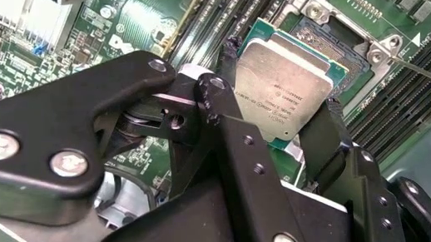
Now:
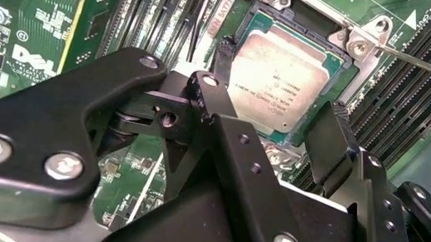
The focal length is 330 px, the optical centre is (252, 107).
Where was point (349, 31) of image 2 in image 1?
[370, 44]
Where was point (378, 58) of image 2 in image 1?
[389, 66]
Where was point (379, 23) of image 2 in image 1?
[392, 40]
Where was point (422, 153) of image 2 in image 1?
[417, 143]
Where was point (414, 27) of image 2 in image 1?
[418, 44]
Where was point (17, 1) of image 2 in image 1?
[122, 2]
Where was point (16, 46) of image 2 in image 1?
[113, 35]
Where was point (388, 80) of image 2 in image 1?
[395, 83]
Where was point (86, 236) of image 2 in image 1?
on the gripper
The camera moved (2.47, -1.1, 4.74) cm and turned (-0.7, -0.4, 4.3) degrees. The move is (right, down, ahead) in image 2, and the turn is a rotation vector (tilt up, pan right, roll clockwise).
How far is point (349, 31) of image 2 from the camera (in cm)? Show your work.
In image 1: (370, 44)
Lens distortion: small
With the camera's turn undone = (370, 44) rotated by (0.7, 0.4, -4.3) degrees = (368, 31)
Shift in x = 368 - 349 = 19 px
Pixels from centre = 368 - 252 = 116 px
Depth = (focal length * move right - pixels from centre * move ahead) / shift = (330 * 2.47 - 116 * 4.74) / 19 = (815.1 - 549.84) / 19 = 265.26 / 19 = 14.0 cm
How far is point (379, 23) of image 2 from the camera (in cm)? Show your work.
In image 1: (392, 40)
Lens distortion: small
With the camera's turn undone = (392, 40) rotated by (0.7, 0.4, -4.3) degrees = (390, 25)
Shift in x = 390 - 379 = 11 px
Pixels from centre = 390 - 252 = 138 px
Depth = (focal length * move right - pixels from centre * move ahead) / shift = (330 * 2.47 - 138 * 4.74) / 11 = (815.1 - 654.12) / 11 = 160.98 / 11 = 14.6 cm
